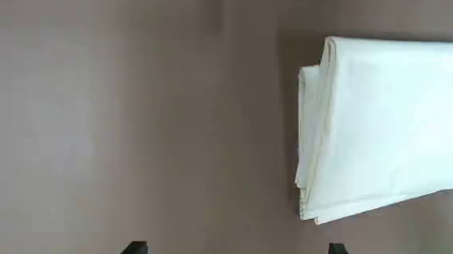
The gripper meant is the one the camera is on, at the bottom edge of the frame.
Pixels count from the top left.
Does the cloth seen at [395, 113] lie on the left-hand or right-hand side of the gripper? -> Right for the cloth seen at [395, 113].
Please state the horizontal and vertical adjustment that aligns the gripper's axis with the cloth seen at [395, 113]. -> It's 206 millimetres to the right and 63 millimetres up.
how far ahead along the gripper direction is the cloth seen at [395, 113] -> 306 millimetres from the fingertips.
